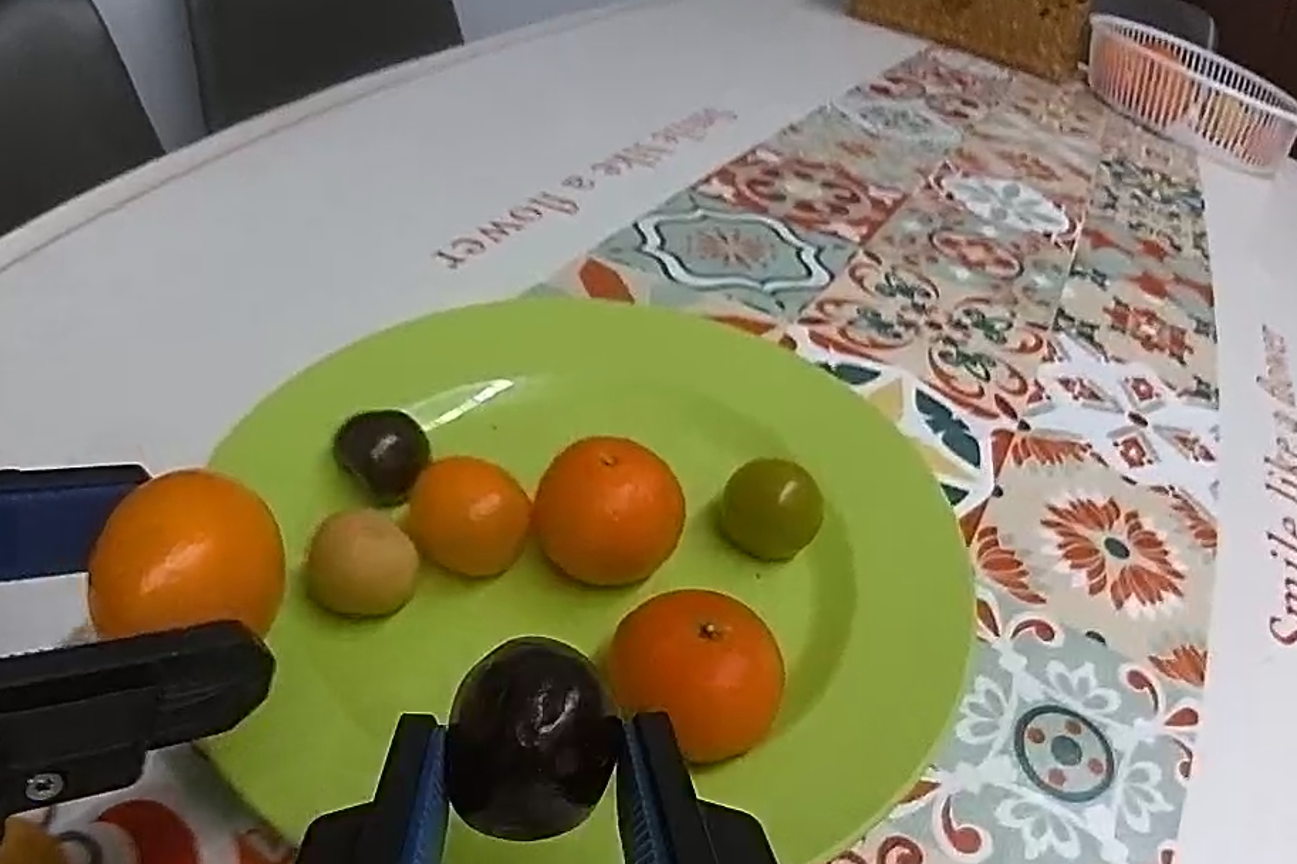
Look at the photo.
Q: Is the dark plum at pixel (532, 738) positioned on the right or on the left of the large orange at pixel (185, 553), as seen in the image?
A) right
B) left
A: A
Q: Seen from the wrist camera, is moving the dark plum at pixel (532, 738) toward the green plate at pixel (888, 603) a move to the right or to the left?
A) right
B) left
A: A
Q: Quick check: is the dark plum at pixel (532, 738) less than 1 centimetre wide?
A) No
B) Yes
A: A
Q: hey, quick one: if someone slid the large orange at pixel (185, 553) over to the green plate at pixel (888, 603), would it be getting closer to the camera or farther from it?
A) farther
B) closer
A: A
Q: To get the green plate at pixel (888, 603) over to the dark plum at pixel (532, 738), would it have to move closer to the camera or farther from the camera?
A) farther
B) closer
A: B
